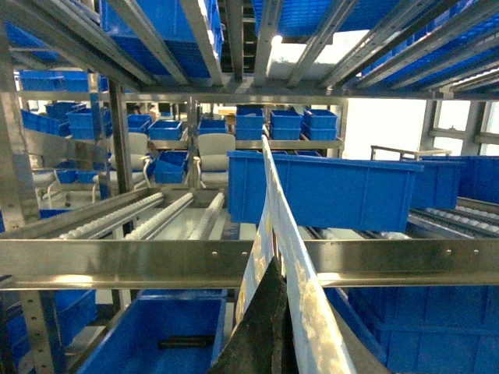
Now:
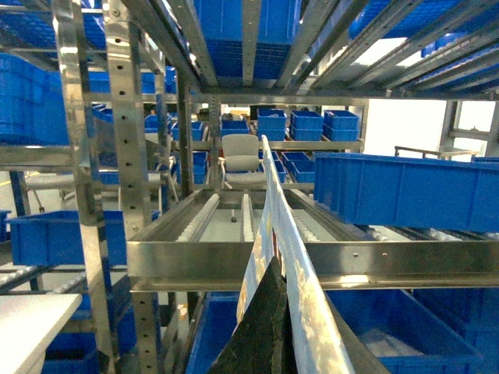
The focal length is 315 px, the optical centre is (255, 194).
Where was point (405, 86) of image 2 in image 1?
[348, 84]
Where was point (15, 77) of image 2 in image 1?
out of view
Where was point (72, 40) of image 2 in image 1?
out of view
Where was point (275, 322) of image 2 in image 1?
on the gripper
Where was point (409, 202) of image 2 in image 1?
[297, 201]
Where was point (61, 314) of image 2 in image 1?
out of view
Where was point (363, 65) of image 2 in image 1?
[286, 62]
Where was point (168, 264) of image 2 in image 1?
[23, 262]
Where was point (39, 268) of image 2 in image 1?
out of view
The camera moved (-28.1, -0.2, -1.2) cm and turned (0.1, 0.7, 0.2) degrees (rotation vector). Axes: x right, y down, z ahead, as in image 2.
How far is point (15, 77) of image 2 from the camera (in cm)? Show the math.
In image 1: out of view, so can't triangulate
Depth ≈ 63.2 cm
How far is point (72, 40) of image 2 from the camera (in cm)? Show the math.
In image 1: out of view, so can't triangulate
Depth ≈ 58.3 cm
